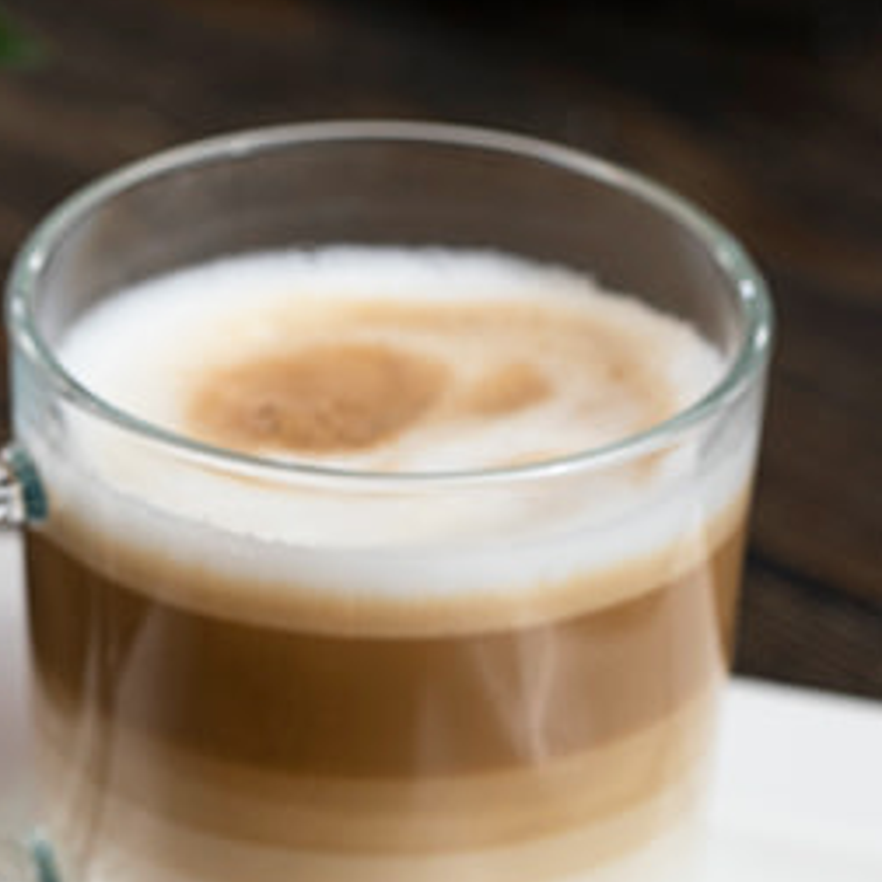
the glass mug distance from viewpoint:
511 millimetres
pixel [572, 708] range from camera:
524 millimetres
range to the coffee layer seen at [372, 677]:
517 millimetres
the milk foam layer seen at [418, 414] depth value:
544 millimetres
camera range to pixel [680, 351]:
554 millimetres
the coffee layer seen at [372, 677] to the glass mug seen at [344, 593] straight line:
11 millimetres
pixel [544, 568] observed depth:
512 millimetres
